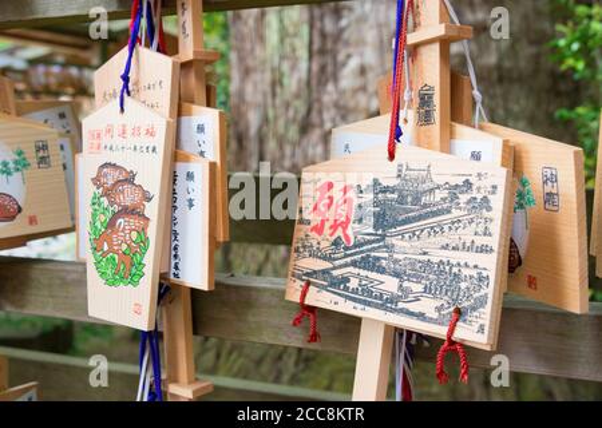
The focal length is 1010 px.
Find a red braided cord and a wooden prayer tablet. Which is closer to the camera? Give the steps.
Red braided cord: at (451, 348), depth ~ 58.9 cm
Wooden prayer tablet: at (126, 210), depth ~ 68.4 cm
Depths: 58.9 < 68.4
Closer to the camera: red braided cord
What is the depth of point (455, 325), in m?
0.587
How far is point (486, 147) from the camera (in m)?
0.609
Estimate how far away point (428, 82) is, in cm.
62.3
